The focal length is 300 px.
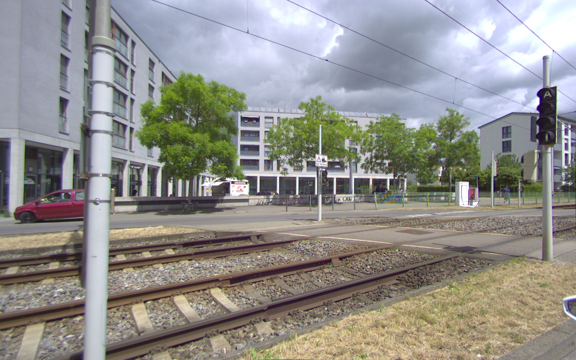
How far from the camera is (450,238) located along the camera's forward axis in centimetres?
798

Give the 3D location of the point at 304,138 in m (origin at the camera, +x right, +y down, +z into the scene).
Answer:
(1.00, -3.08, 21.60)

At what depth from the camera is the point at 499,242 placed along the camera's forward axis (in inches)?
298

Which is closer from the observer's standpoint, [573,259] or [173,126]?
[573,259]

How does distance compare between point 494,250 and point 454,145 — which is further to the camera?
point 454,145

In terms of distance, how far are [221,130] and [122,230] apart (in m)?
12.6

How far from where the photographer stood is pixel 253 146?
6111 cm

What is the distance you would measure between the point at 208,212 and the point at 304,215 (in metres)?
5.66

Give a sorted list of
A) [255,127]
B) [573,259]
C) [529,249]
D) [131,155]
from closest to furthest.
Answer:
[573,259]
[529,249]
[131,155]
[255,127]

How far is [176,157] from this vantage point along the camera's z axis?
50.4 ft

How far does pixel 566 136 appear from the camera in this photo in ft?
187

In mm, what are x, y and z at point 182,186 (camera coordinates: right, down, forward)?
(-19641, 715, 53730)

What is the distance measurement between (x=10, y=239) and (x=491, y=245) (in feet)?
40.7

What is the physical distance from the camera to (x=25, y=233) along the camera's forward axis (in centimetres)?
888

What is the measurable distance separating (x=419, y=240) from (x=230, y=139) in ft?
49.5

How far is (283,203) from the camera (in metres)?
22.0

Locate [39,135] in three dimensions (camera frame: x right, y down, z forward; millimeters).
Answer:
(-15300, -2755, 18025)

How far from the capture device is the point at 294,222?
12.1 m

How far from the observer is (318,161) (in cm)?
1266

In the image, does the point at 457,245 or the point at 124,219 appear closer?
the point at 457,245

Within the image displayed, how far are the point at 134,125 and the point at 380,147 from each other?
24.3 meters

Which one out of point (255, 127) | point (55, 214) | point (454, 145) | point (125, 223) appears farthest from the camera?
point (255, 127)

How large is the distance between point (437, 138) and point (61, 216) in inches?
1130
